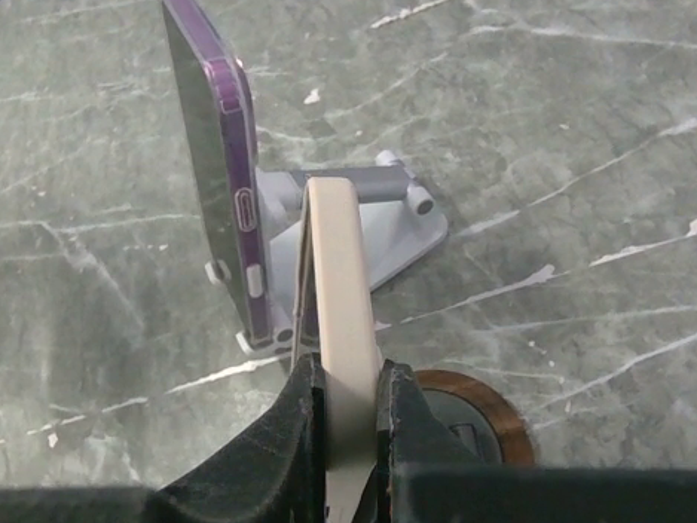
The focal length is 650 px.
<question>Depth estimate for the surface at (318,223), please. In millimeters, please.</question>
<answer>Maybe 152 millimeters.</answer>
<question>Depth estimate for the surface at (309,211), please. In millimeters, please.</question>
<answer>Maybe 157 millimeters.</answer>
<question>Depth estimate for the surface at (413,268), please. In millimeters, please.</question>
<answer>Maybe 330 millimeters.</answer>
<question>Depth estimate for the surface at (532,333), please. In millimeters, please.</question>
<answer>Maybe 287 millimeters.</answer>
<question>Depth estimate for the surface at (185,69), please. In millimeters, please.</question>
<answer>Maybe 246 millimeters.</answer>
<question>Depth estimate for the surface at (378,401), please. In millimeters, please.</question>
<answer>Maybe 110 millimeters.</answer>
